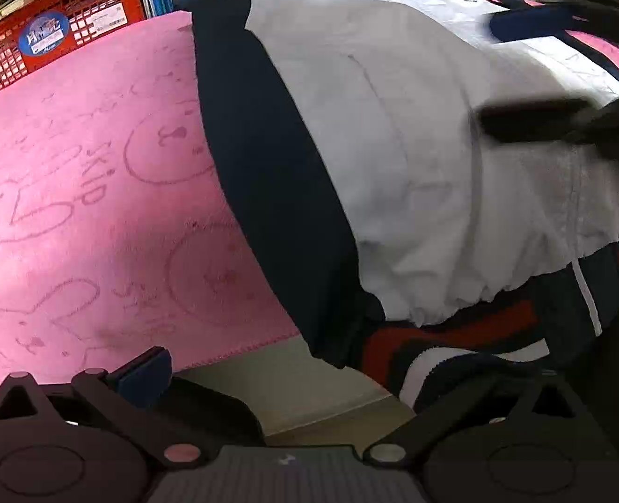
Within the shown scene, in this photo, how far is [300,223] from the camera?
142 millimetres

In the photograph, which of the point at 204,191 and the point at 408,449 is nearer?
the point at 408,449

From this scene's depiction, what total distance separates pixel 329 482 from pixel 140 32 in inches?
21.30

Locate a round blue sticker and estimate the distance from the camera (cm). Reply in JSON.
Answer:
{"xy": [49, 33], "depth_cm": 37.9}

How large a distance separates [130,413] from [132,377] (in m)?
0.035

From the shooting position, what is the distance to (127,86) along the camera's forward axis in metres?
0.246

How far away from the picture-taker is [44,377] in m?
0.169

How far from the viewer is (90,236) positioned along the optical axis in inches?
5.65

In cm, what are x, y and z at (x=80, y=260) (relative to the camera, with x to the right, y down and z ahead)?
(-10.8, 0.3, 14.0)

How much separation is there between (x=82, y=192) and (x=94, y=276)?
5.3 centimetres

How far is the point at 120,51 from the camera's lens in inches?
13.09

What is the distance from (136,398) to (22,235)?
0.126 meters

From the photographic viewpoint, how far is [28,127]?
23.4 cm

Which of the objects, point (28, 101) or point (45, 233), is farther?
point (28, 101)

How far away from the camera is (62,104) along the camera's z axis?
0.251 meters

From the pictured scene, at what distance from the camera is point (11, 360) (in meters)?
0.154

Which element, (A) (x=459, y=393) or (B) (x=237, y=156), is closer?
(A) (x=459, y=393)

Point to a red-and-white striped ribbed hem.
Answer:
[459,339]

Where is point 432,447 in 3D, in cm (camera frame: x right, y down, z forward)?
(2.6, 4.0, 6.1)
